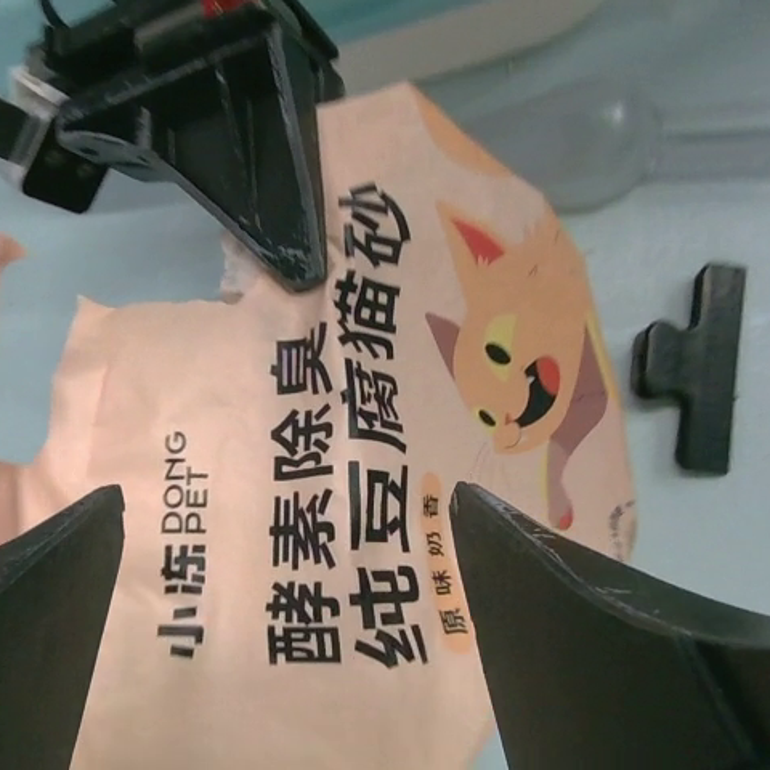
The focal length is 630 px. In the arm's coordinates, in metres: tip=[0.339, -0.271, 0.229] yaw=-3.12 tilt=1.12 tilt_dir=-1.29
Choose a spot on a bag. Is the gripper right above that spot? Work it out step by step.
Bag: pixel (284, 437)
Spot straight below the gripper: (342, 469)
Gap right in the picture ~ -0.018 m
Gap up in the picture ~ 0.009 m
Picture right, in the arm's axes = (cos(yaw), sin(yaw)) = (cos(-3.12), sin(-3.12)) = (-1.000, -0.022)
Picture up, in the arm's axes = (-sin(yaw), cos(yaw)) = (0.022, -1.000)
Move = gap right * picture right + gap up * picture up = -0.018 * (-1.000, -0.022) + 0.009 * (0.022, -1.000) = (0.018, -0.009) m
Target = tip + move = (0.339, -0.271) + (0.018, -0.009) = (0.357, -0.280) m
Length of the move = sqrt(0.018**2 + (-0.009)**2) = 0.02012 m
Lined up (within 0.02 m)? 0.02012 >= 0.02, so no
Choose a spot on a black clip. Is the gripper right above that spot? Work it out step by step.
Black clip: pixel (687, 368)
Spot straight below the gripper: (342, 469)
Gap right in the picture ~ 0.102 m
Gap up in the picture ~ 0.052 m
Picture right, in the arm's axes = (cos(yaw), sin(yaw)) = (cos(-3.12), sin(-3.12)) = (-1.000, -0.022)
Picture up, in the arm's axes = (-sin(yaw), cos(yaw)) = (0.022, -1.000)
Move = gap right * picture right + gap up * picture up = 0.102 * (-1.000, -0.022) + 0.052 * (0.022, -1.000) = (-0.101, -0.054) m
Target = tip + move = (0.339, -0.271) + (-0.101, -0.054) = (0.238, -0.325) m
Length of the move = sqrt((-0.101)**2 + (-0.054)**2) = 0.115 m
Lined up (within 0.02 m)? 0.115 >= 0.02, so no
